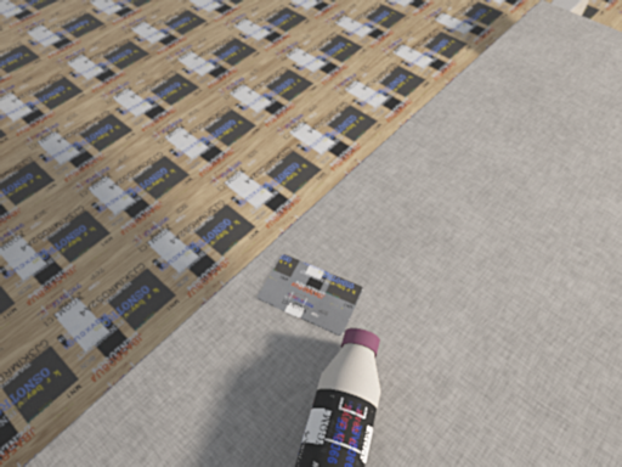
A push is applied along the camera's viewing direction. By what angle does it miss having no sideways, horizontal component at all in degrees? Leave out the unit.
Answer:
33
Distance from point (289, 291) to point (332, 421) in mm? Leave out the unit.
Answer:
137
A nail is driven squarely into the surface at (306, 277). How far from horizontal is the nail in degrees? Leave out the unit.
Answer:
90
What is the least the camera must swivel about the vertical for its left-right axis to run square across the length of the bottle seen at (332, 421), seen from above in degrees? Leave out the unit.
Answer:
16
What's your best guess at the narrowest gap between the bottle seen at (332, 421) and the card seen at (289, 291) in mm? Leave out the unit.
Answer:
15
